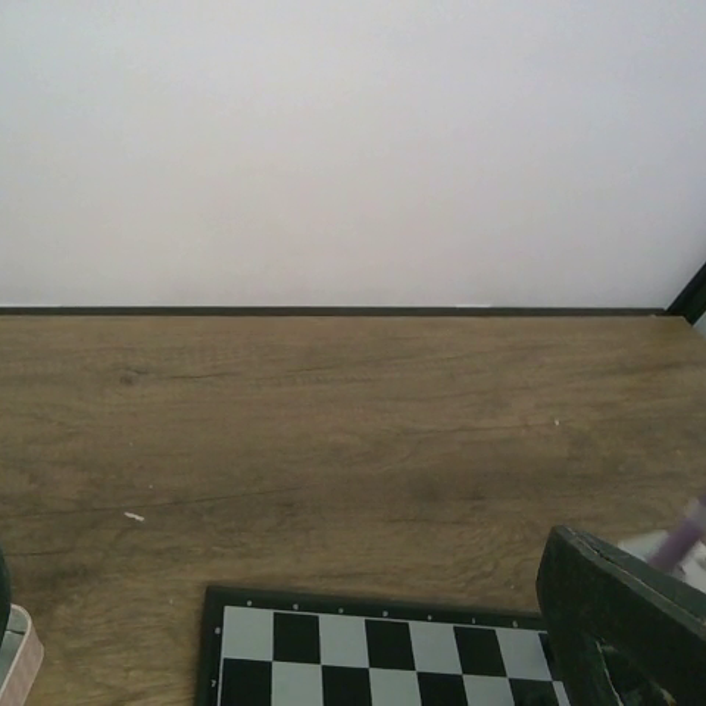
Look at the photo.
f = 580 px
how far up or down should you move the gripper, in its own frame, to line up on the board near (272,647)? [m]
Down: 0.254 m

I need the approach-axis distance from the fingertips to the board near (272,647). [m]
Approximately 0.185 m

